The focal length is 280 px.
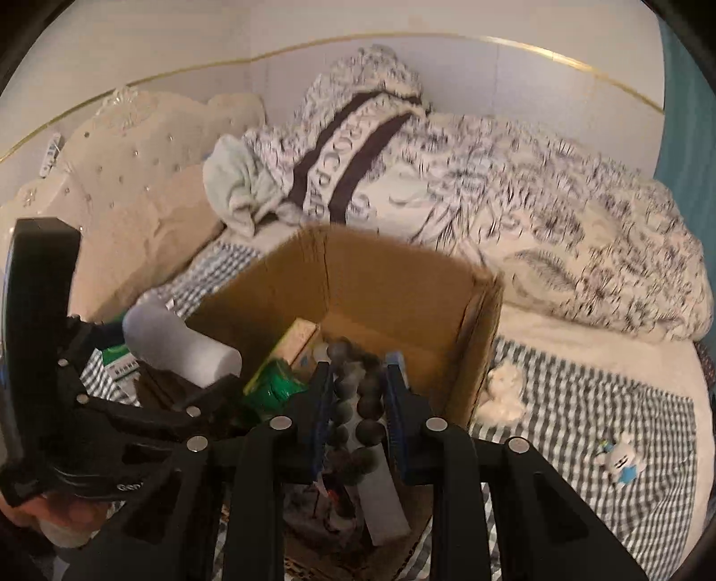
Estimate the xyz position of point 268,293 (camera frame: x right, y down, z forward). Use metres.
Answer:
(-0.096, -0.007, 0.288)

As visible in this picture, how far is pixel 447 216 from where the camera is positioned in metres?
0.385

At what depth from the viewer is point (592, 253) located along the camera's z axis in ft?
1.078

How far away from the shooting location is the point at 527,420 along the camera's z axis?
26.8 cm

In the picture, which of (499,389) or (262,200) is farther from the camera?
(262,200)

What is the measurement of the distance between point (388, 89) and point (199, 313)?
64.9 centimetres

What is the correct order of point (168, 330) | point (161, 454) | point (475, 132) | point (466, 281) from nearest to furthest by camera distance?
point (161, 454) → point (168, 330) → point (466, 281) → point (475, 132)

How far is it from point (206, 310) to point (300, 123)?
668 millimetres

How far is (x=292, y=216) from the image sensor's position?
59.6 centimetres

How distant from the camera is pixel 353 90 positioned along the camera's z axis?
46.6 cm

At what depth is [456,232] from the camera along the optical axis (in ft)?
1.266

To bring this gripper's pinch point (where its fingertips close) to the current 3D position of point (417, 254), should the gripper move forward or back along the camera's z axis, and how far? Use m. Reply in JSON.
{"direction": "forward", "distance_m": 0.141}

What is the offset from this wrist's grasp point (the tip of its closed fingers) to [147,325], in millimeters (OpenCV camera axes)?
(-140, -20, 15)

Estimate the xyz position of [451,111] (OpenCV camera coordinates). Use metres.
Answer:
(0.373, -0.747, 0.862)

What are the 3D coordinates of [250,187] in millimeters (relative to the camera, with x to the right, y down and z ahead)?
(-259, -274, 597)

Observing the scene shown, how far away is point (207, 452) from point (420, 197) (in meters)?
0.410

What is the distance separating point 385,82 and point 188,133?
98.9cm

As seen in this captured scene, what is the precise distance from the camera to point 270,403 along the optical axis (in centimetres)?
19.9

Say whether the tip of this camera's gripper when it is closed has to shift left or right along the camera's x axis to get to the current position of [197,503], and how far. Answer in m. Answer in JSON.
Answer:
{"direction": "left", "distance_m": 0.039}

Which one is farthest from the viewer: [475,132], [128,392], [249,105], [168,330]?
[249,105]

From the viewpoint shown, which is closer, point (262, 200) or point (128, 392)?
point (128, 392)

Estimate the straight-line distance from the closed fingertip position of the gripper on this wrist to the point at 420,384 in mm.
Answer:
213

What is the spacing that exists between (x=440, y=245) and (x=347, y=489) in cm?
34.6

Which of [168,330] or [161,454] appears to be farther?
[168,330]

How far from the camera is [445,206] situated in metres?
0.384

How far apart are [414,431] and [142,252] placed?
575 mm

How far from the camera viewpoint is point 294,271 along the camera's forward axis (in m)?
0.314
